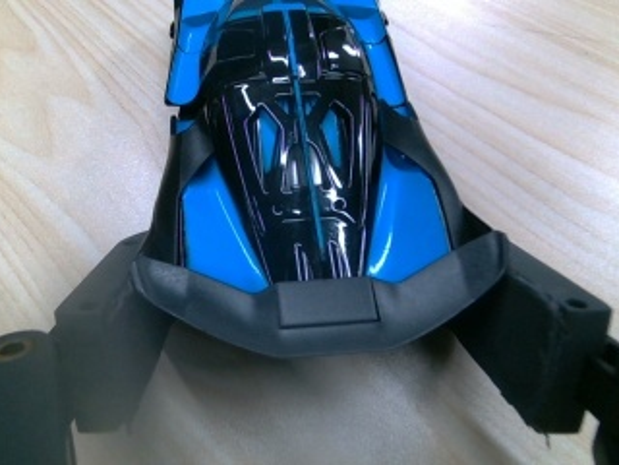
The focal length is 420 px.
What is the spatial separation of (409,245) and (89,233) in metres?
0.087

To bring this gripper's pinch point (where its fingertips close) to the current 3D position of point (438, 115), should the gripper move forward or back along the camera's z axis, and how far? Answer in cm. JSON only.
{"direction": "forward", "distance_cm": 3.0}

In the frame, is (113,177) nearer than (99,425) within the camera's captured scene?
No

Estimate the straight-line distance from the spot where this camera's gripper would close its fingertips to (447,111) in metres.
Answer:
0.073

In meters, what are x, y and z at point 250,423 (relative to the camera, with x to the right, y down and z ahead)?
(-0.013, 0.042, 0.092)

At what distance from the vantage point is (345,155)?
78 mm

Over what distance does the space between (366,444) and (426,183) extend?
57mm

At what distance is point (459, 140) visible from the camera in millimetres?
137

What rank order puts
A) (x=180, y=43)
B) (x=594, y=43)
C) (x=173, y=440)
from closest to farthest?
(x=173, y=440), (x=180, y=43), (x=594, y=43)

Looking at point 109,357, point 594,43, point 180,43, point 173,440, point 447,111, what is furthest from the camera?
point 594,43

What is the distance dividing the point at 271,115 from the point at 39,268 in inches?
3.01

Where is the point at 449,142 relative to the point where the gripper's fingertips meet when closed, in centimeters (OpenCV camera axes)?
(4.6, -3.5, 2.4)

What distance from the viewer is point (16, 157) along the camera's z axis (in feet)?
0.405

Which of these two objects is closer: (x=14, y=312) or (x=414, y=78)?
(x=14, y=312)

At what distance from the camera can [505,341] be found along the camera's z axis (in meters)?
0.076

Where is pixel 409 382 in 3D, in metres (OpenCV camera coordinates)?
(0.023, 0.034, 0.099)

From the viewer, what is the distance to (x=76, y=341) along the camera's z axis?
60 mm

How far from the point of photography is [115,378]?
64mm

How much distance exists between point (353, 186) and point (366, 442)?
56 mm

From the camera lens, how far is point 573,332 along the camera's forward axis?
0.066m

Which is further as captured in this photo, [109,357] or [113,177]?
[113,177]

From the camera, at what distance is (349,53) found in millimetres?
90

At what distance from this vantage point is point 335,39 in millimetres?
92

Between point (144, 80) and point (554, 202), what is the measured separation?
0.450 feet

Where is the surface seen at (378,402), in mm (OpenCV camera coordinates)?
(15, 38, 96)

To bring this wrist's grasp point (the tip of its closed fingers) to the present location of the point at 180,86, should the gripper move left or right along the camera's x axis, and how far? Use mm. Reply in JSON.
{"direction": "left", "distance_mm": 27}
